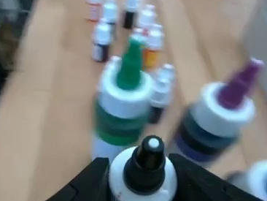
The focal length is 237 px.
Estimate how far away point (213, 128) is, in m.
0.123
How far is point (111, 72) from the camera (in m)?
0.122
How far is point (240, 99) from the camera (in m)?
0.115
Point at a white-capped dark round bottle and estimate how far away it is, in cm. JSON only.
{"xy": [141, 188], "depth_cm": 8.6}
